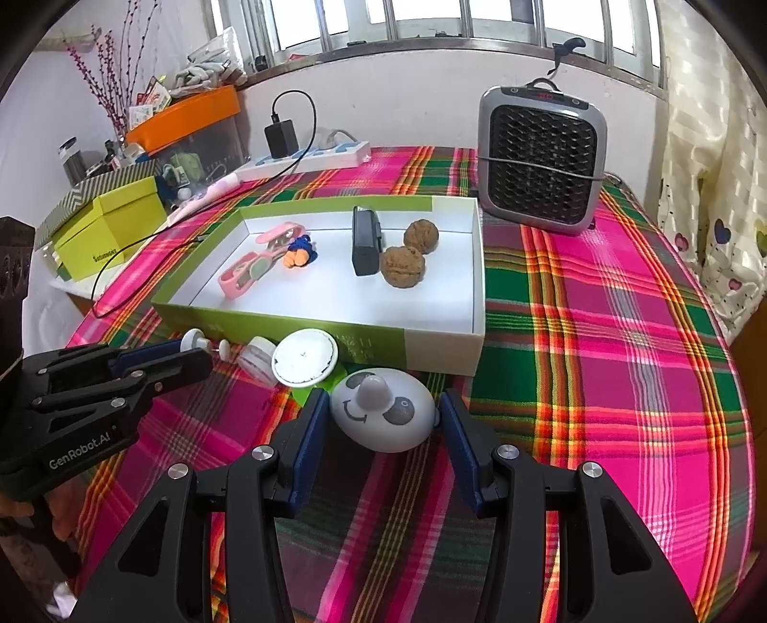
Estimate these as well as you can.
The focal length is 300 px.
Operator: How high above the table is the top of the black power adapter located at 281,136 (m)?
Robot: It reaches 0.089 metres.
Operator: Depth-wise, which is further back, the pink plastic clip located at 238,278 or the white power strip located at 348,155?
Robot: Probably the white power strip.
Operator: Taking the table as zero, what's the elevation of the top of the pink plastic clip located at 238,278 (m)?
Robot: Its top is 0.026 metres up.
